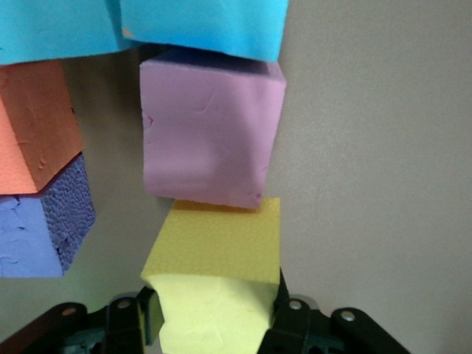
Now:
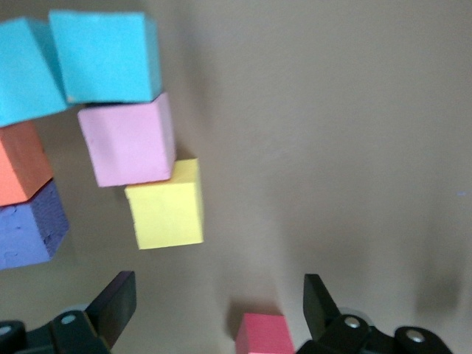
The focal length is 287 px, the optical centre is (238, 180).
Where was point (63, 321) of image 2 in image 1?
on the gripper
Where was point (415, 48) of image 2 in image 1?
out of view
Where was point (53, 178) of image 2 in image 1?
[82, 153]
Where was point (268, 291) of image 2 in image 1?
hidden
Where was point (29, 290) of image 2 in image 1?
[39, 280]
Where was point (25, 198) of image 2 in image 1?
[34, 188]
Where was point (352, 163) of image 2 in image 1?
out of view
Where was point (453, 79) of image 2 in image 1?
out of view
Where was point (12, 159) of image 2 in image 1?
[19, 125]
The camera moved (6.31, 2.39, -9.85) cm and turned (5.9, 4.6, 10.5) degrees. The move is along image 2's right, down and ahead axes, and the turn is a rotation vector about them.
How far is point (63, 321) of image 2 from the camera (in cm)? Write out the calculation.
Same point in image 1: it moves with the camera, so can't triangulate
Depth by eye: about 10.2 cm
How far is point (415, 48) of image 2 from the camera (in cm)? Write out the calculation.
Same point in image 1: out of view, so can't triangulate
Depth by eye: about 27.3 cm
